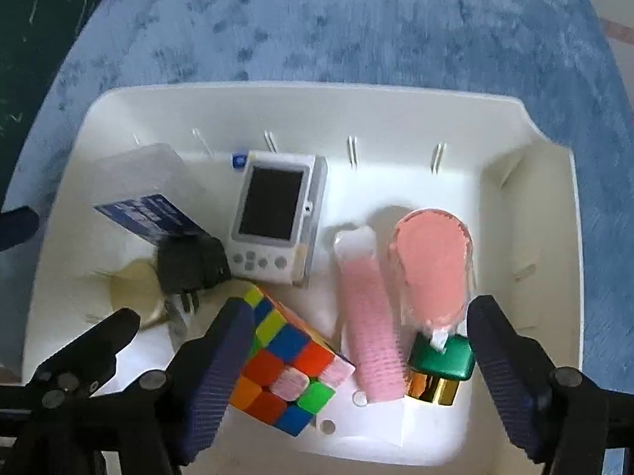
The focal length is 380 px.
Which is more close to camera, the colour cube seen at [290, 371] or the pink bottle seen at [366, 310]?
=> colour cube
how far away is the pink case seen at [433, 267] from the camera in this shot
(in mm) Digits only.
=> 194
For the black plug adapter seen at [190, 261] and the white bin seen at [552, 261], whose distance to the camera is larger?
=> black plug adapter
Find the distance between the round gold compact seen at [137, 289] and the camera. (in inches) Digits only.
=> 8.8
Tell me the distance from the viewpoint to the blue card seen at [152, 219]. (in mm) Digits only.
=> 199
